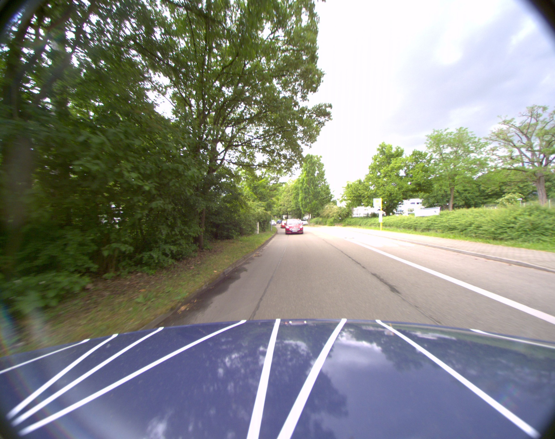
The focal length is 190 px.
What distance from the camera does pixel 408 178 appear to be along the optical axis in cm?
2637

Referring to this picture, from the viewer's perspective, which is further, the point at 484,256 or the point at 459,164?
the point at 459,164

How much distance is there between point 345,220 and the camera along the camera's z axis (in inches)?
1256

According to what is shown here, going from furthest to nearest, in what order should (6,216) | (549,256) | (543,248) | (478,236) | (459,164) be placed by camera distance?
(459,164)
(478,236)
(543,248)
(549,256)
(6,216)

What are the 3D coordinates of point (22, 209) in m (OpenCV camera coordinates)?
(-3.54, -0.17, 2.69)

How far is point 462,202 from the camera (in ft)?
199

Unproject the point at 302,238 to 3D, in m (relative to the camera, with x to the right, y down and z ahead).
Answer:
(2.02, 1.42, 16.73)

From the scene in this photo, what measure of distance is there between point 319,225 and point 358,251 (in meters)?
29.8

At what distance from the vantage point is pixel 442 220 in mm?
13845

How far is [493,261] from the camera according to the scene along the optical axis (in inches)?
258

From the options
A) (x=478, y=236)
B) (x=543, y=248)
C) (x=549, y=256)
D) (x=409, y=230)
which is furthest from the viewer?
(x=409, y=230)

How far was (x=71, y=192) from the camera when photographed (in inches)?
134

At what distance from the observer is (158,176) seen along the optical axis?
371cm

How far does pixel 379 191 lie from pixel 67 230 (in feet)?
89.3

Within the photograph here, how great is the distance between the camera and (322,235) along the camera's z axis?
19200mm

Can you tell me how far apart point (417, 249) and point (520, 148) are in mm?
31305

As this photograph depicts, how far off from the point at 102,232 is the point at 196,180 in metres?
2.06

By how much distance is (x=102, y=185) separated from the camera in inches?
118

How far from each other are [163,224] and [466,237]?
51.0ft

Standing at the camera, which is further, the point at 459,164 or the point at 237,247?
the point at 459,164

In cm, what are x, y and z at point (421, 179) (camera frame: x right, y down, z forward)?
(1681, -499, 2298)

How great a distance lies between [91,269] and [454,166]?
37035 mm

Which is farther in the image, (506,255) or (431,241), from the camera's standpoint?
(431,241)
